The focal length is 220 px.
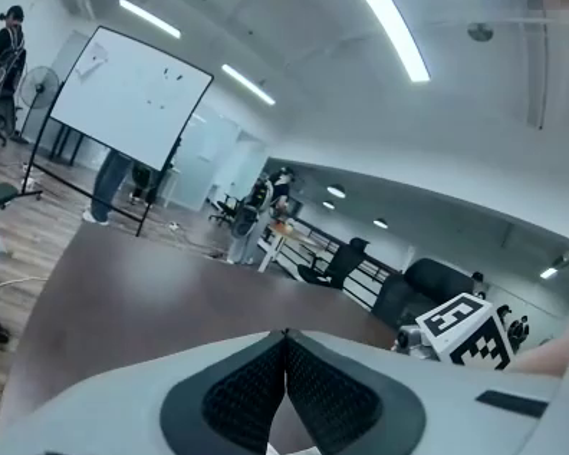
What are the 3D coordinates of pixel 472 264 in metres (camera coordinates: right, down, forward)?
(4.821, 0.975, 4.583)

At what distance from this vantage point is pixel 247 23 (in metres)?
2.94

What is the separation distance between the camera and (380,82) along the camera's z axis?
304.6 cm

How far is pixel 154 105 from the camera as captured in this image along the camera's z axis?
54.95 inches

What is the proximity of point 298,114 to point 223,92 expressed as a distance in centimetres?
190.2

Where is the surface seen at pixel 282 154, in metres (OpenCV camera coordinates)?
(-0.046, -1.798, 5.149)

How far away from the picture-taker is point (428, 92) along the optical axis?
261.3cm

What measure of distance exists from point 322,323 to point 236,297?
292 mm

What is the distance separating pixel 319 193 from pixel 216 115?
338.4 cm

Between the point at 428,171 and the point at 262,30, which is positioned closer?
the point at 428,171

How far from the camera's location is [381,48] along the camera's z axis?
2.37 metres

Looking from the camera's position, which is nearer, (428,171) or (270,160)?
(428,171)

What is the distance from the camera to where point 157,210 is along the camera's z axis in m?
3.35

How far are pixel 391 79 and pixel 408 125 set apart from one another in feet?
2.63

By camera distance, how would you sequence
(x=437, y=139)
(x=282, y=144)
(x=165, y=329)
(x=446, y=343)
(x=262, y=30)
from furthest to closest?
(x=282, y=144) → (x=262, y=30) → (x=437, y=139) → (x=165, y=329) → (x=446, y=343)

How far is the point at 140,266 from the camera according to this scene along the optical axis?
425mm

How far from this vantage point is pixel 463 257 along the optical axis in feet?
15.49

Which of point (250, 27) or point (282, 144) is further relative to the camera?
point (282, 144)

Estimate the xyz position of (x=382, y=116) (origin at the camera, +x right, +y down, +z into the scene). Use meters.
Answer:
(1.685, -1.880, 3.294)

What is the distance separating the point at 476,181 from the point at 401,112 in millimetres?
1665

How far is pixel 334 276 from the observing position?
2.76 meters

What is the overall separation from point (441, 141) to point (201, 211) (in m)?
4.87

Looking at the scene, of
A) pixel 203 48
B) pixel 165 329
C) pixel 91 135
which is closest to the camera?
pixel 165 329
